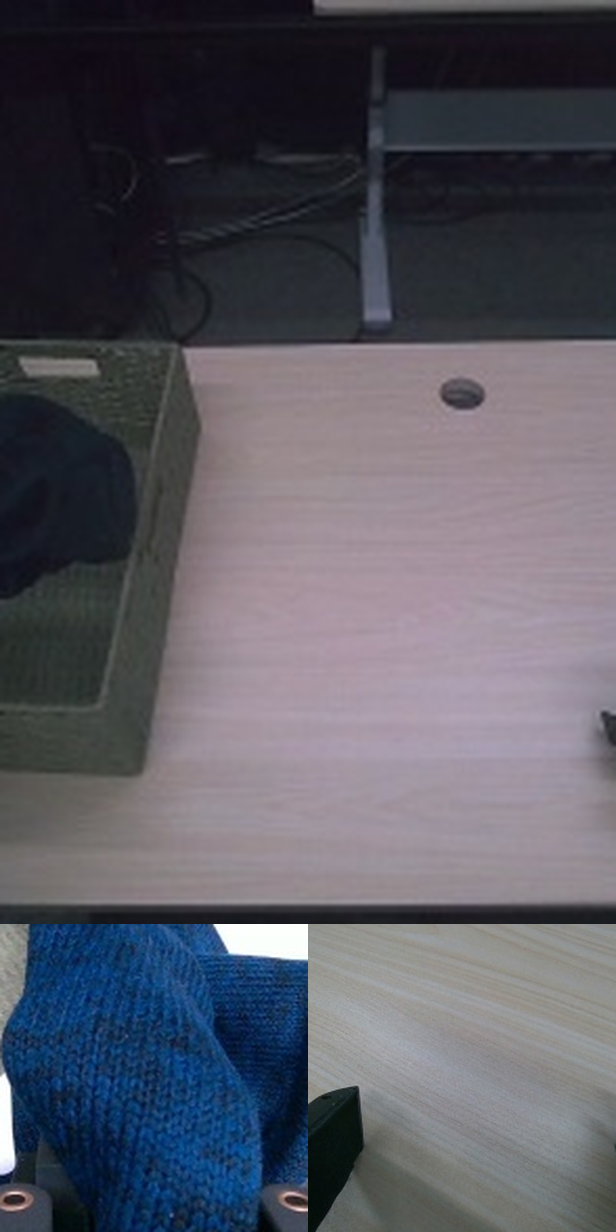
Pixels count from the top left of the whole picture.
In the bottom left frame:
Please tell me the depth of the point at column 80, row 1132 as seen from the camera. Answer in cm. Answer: ~7.8 cm
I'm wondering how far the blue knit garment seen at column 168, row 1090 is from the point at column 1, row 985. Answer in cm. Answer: ~30.1 cm
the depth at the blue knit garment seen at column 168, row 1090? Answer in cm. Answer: ~8.0 cm
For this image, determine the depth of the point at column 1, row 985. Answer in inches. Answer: ~13.6 in
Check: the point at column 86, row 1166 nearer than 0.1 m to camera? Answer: Yes
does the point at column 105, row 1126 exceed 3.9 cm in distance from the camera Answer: Yes
